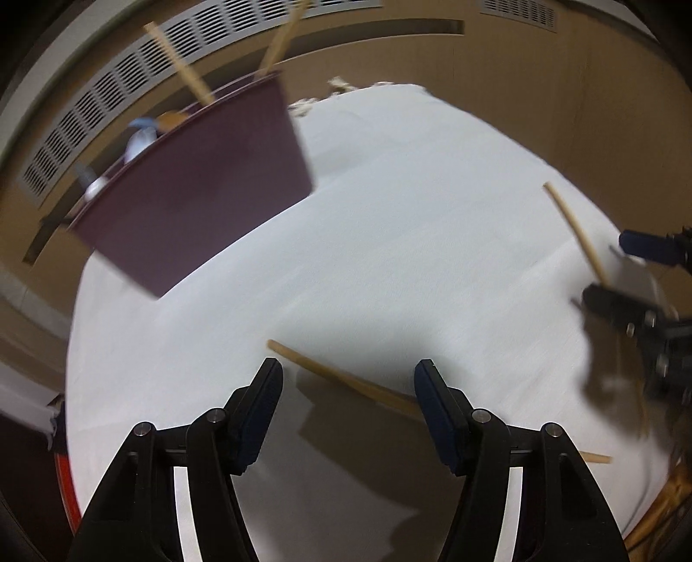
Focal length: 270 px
### Work out how far the cloth at <411, 225> is from the camera's viewpoint. (in m)
0.168 metres

### Work out how far the point at <543, 372> is from the camera's viewpoint. (in m)
0.105 metres

### Work out how far the point at <491, 143> is from the camera's viewpoint. (in m)
0.203 metres

### Work out how far the point at <349, 232> is from the camera's viewpoint. (in m)
0.176 metres

### Work out how far the point at <309, 320> is from the camera's viewpoint. (in m)
0.149 metres

### Work out how far the point at <430, 409> is from the camera's viewpoint. (in m)
0.091 metres

### Which would the camera see as farther away: the point at <238, 297> or the point at <172, 461>?
the point at <238, 297>

